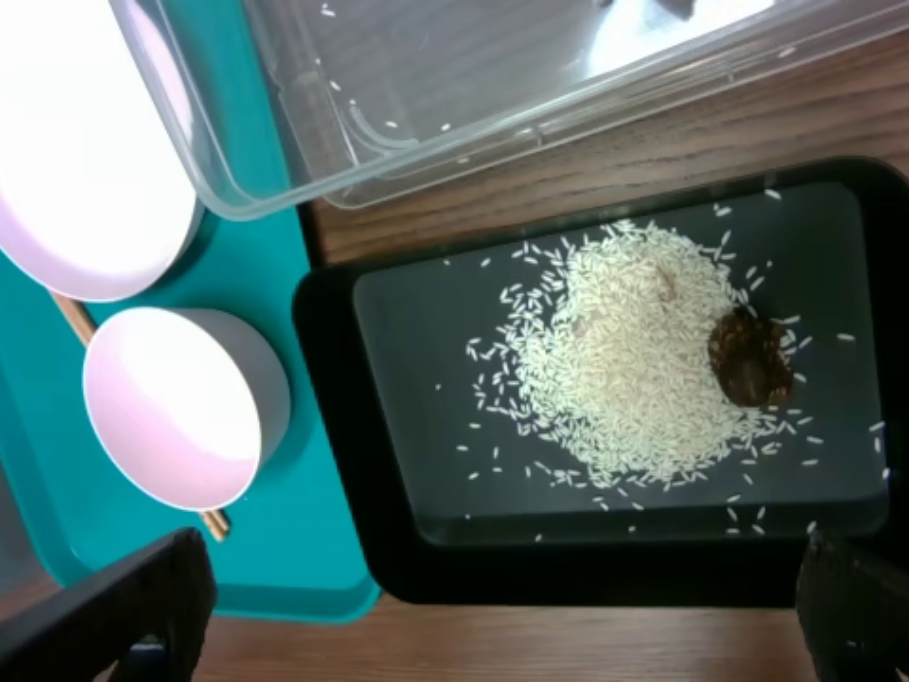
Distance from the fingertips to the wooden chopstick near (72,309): 0.413 meters.
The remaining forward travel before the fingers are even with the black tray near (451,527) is 0.208 meters.
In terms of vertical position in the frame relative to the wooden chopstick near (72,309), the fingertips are further down.
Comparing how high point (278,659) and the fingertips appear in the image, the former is lower.
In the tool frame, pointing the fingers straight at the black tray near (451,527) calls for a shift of 0.031 meters left and 0.178 meters down.
